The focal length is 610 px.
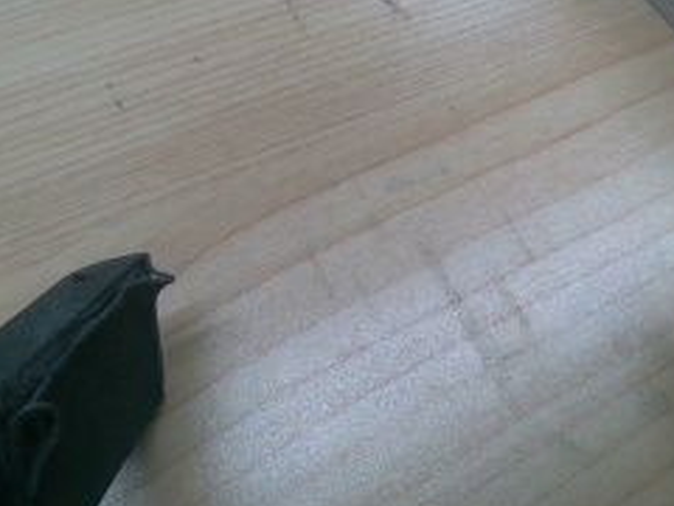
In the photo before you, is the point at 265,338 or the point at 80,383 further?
the point at 265,338

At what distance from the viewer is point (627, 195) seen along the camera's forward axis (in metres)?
0.115

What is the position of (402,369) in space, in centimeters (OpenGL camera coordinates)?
(1.1, -2.0, -10.3)

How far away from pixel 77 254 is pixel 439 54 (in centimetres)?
8.4

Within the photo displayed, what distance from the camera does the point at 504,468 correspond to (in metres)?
0.095

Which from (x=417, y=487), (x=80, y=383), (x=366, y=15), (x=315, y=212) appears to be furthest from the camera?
(x=366, y=15)

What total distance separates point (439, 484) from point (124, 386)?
50 mm

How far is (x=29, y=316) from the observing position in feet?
0.234

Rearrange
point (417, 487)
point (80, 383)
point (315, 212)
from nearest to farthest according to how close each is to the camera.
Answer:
point (80, 383), point (417, 487), point (315, 212)

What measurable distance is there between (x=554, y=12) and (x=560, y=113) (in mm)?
29

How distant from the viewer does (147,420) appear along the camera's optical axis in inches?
3.85

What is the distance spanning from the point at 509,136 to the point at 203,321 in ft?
0.228

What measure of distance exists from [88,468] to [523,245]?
7.9 centimetres

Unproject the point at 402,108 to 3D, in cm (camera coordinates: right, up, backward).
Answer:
(1.4, 3.0, -12.5)

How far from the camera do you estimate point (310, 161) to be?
121mm

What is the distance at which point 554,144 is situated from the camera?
4.72 inches

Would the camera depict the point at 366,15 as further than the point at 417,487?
Yes

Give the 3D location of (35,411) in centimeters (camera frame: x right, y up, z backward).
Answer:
(-3.0, -1.6, -6.2)

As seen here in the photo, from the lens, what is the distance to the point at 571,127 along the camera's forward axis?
12.2 centimetres

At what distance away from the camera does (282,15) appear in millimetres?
138

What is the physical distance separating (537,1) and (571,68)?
0.068ft

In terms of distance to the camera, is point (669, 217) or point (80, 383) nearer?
point (80, 383)

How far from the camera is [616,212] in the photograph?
113 mm
